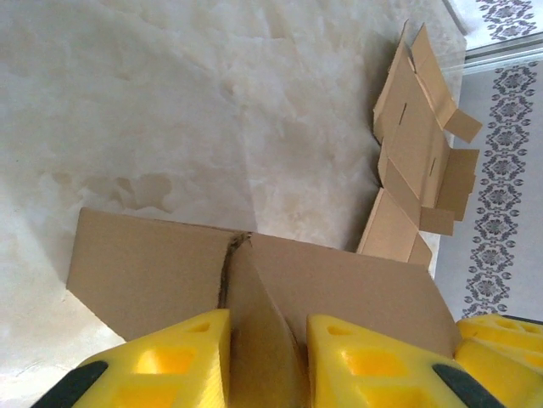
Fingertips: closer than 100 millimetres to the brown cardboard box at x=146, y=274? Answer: Yes.
